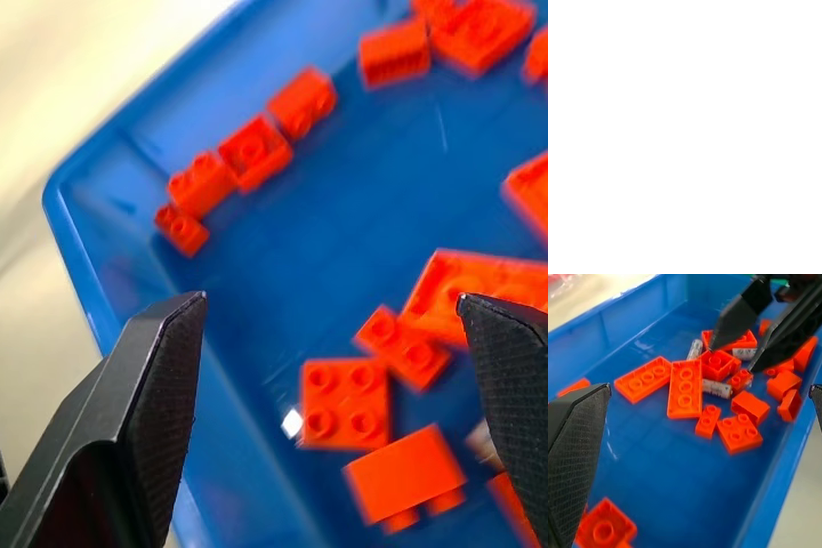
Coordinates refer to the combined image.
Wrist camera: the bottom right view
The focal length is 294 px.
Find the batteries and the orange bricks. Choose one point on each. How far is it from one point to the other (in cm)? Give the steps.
Batteries: at (718, 388), depth ≈ 26.7 cm
Orange bricks: at (684, 387), depth ≈ 26.1 cm
Difference in the image plane ≈ 3.1 cm
Depth difference = 26.7 - 26.1 = 0.6 cm
Total distance = √(difference in the image plane² + depth difference²) = √(3.1² + 0.6²) = 3.2 cm
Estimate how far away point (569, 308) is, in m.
0.405
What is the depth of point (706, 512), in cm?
19.1
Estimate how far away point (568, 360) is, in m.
0.268
